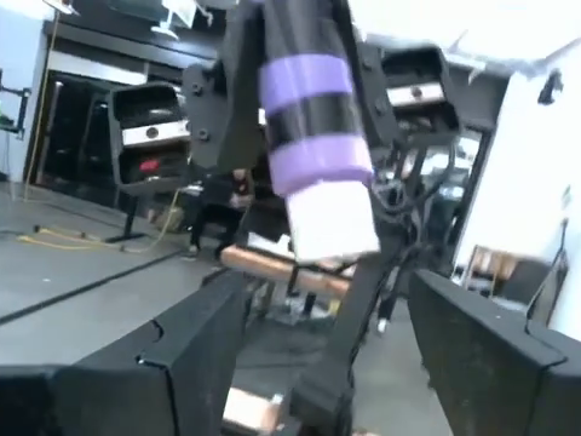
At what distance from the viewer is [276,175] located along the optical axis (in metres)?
0.13

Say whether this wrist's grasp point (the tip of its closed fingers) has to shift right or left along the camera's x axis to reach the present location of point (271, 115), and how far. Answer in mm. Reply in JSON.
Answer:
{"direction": "left", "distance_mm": 18}

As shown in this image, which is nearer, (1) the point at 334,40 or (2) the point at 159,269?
(1) the point at 334,40

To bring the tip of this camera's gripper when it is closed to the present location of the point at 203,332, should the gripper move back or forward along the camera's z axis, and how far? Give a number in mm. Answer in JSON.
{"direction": "back", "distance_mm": 38}

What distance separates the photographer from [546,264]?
10.043ft

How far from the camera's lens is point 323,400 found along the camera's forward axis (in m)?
0.53

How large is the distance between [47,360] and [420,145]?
8.142ft

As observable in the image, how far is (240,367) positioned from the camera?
87.36 inches

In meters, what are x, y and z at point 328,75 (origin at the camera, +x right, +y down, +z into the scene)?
(0.012, -0.046, 0.126)

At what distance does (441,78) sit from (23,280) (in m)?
3.52

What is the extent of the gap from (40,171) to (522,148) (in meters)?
5.76

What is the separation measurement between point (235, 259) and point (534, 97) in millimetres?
3576

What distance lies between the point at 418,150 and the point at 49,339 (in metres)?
2.68

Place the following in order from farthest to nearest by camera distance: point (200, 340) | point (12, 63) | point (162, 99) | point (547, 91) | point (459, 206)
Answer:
point (12, 63) > point (459, 206) > point (547, 91) > point (162, 99) > point (200, 340)

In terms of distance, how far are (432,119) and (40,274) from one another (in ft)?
12.04

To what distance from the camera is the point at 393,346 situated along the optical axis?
345.6 cm

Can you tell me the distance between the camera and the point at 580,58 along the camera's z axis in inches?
137.97

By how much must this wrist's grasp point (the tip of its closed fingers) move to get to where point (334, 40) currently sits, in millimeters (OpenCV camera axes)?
(3, -80, 23)

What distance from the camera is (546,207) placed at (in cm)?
366.0

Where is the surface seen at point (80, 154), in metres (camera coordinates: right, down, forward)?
(-2.736, -0.827, 5.128)

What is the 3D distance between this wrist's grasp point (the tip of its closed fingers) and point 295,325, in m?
2.94

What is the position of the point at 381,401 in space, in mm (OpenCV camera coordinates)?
(586, 1177, 2481)

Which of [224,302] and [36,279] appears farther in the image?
[36,279]

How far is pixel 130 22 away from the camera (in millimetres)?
4696

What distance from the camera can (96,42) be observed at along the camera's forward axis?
4766 mm

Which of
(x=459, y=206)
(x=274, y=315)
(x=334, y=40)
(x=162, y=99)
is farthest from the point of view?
(x=459, y=206)

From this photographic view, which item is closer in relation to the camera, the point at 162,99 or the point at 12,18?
the point at 162,99
